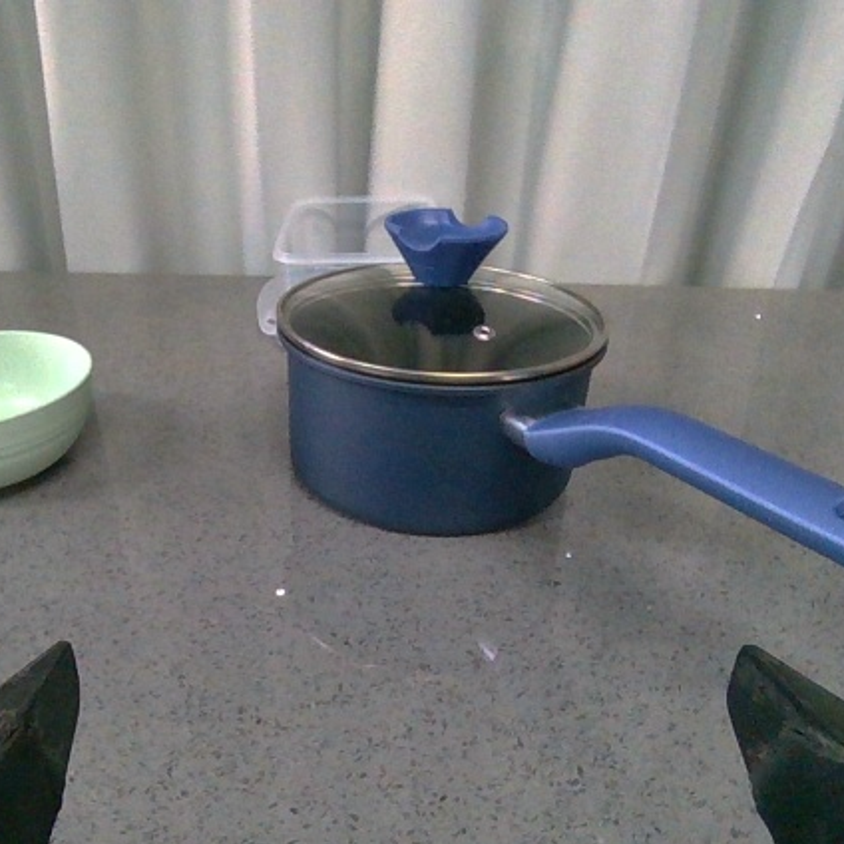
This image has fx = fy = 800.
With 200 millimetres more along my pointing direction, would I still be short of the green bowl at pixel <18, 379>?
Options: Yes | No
Yes
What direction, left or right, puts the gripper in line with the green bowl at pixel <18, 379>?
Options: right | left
left
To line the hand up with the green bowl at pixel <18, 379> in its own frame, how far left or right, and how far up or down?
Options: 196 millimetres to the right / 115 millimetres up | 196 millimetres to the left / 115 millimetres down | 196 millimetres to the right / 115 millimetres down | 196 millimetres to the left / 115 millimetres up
196 millimetres to the left / 115 millimetres down
